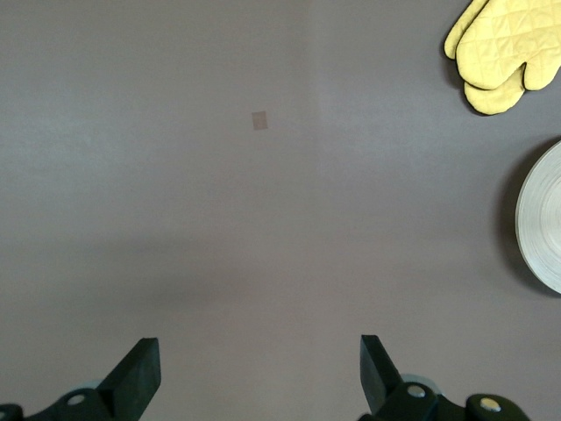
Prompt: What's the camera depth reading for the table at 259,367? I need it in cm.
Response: roughly 62.1 cm

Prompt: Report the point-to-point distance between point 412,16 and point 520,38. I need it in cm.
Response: roughly 17.2 cm

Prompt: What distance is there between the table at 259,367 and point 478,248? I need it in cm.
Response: roughly 45.0 cm

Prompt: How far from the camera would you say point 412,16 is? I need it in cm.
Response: roughly 55.9 cm

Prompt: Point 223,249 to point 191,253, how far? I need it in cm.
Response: roughly 5.7 cm

